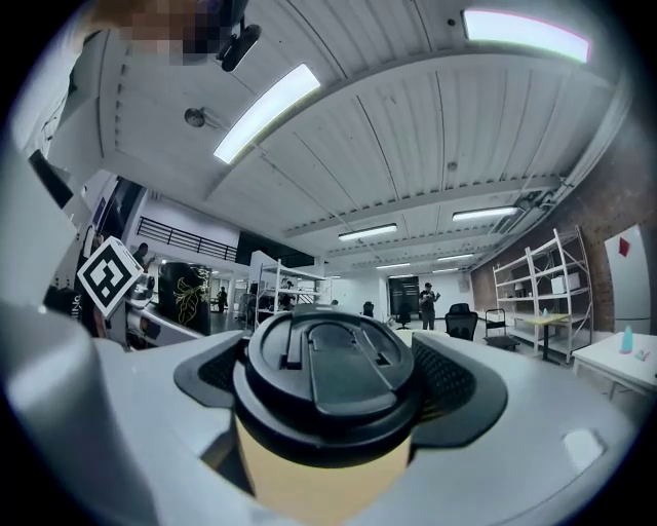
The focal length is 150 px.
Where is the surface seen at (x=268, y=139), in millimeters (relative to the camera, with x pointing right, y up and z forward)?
(-575, 1103, 1130)

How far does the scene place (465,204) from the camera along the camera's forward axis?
2154 mm

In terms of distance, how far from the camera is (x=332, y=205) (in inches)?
99.69

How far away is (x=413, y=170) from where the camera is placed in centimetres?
167.0

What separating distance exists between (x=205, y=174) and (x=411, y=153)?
269.3 cm

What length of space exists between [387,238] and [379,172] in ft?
7.17

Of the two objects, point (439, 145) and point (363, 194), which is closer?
point (439, 145)

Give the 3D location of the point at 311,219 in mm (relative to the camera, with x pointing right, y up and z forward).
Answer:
(-397, 813, 2955)

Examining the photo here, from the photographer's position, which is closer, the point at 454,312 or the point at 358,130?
the point at 358,130

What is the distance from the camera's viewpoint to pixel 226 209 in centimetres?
243.2

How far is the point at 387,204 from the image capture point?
7.679ft

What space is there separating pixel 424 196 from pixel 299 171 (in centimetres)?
185.6

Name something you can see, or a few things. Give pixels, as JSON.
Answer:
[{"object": "lid", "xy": [329, 376]}, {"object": "bottle", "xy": [627, 342]}]

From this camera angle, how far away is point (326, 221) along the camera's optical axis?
2.89 m

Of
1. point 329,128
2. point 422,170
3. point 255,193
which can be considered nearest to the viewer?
point 329,128

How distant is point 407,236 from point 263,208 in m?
3.27

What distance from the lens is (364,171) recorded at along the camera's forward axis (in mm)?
1778

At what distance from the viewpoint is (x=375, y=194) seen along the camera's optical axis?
2.21m
